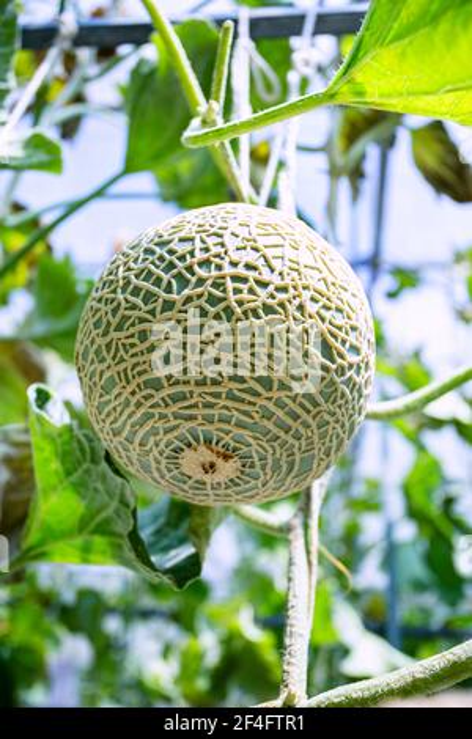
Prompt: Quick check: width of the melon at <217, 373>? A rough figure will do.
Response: 14 centimetres

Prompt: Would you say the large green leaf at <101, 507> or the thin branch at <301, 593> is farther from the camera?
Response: Probably the large green leaf.

